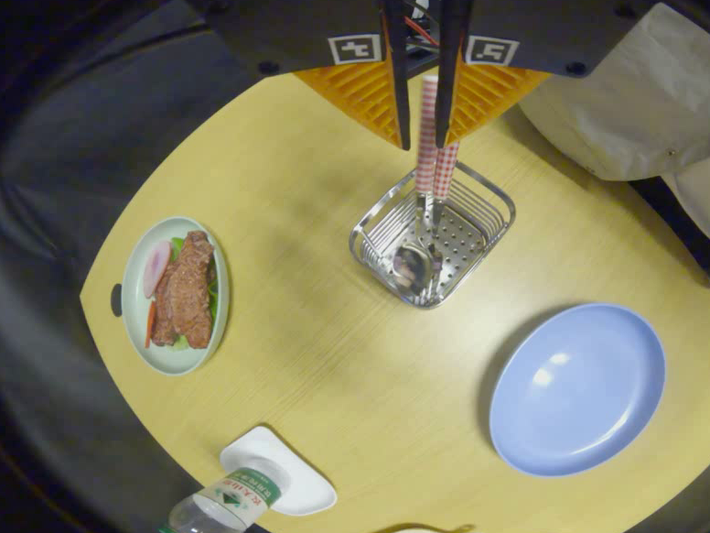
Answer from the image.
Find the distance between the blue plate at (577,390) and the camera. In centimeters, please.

Around 21.8 cm.

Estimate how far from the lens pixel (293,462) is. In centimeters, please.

Around 26.2 cm.

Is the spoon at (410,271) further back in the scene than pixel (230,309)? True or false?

False.

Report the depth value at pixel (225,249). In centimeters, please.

Around 33.1 cm.

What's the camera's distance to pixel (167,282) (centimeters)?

Around 29.4 cm.

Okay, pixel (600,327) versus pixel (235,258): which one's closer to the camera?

Pixel (600,327).

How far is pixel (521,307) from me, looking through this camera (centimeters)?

Around 25.7 cm.

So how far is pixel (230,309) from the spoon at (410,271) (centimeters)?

Around 20.3 cm.

